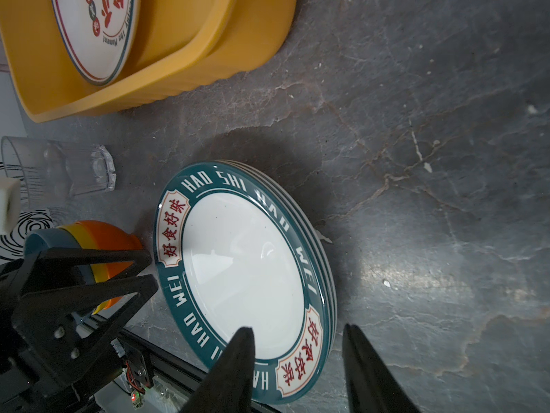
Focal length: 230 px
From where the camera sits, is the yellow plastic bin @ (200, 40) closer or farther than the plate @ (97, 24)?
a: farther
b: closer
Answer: b: closer
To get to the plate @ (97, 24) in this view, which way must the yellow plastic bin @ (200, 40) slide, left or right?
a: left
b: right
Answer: a: left
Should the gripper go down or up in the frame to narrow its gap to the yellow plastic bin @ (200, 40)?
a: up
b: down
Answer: a: up
